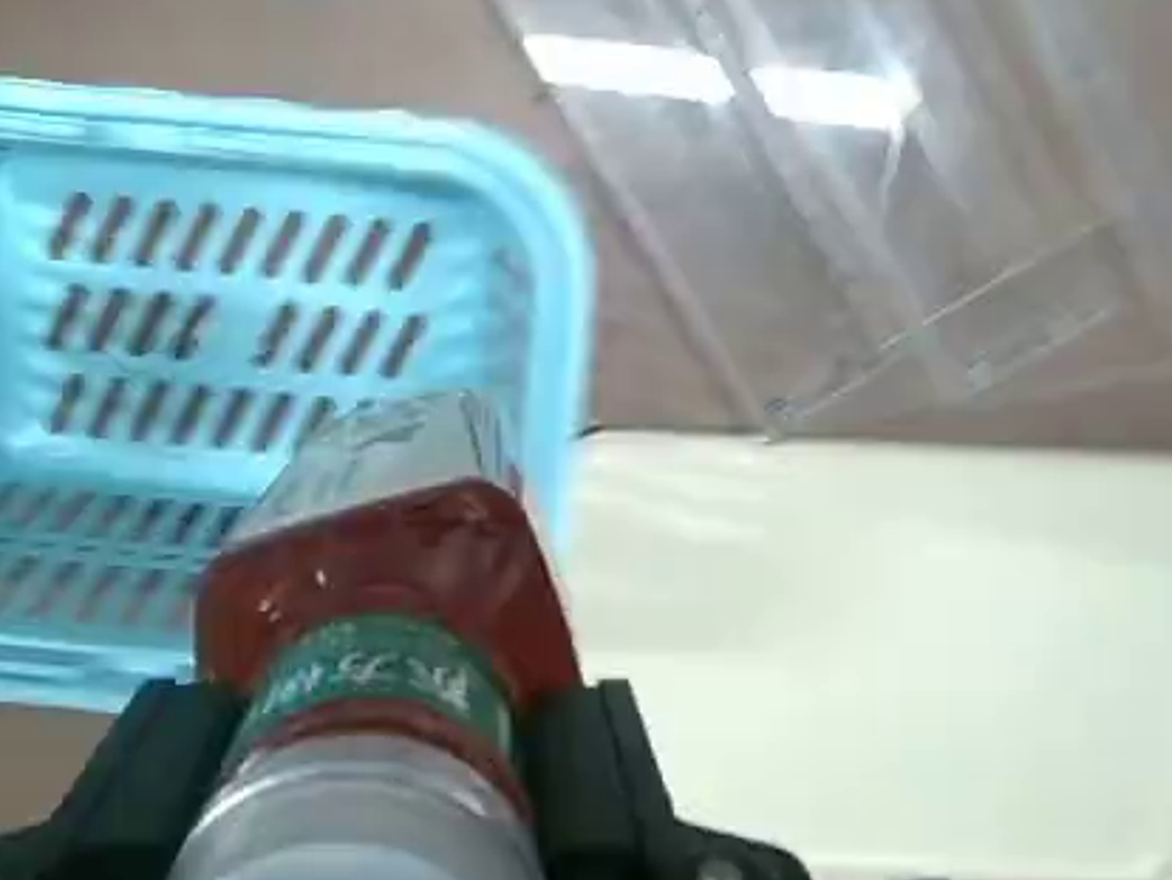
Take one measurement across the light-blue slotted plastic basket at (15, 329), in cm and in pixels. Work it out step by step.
Real size ≈ 23.0 cm
Edge pixels: (96, 705), (148, 93)
Apparent size = √((148 - 96)² + (705 - 93)²) = 614 px
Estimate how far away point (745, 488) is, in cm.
58.0
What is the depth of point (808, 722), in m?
0.610
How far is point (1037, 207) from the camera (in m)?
0.543
